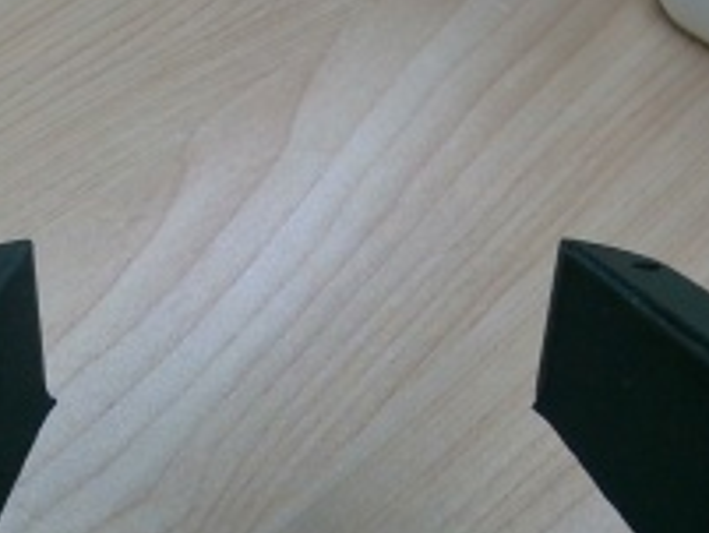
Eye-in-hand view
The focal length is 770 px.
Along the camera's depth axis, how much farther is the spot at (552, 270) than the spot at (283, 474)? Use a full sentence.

The spot at (552, 270) sits deeper in the scene than the spot at (283, 474), by 31mm.

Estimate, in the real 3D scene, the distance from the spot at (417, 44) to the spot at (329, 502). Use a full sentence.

The spot at (329, 502) lies at a distance from the spot at (417, 44) of about 129mm.

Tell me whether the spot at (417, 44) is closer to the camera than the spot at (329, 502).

nope

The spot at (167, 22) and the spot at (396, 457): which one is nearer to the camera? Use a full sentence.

Between the spot at (396, 457) and the spot at (167, 22), the nearer to the camera turns out to be the spot at (396, 457).

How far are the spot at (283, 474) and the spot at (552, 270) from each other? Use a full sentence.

The spot at (552, 270) lies at a distance from the spot at (283, 474) of about 76mm.

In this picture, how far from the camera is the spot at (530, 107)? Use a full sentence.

From the viewpoint of this photo, the spot at (530, 107) is 206mm away.

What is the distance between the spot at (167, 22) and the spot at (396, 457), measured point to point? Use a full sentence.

The direct distance between the spot at (167, 22) and the spot at (396, 457) works out to 139mm.

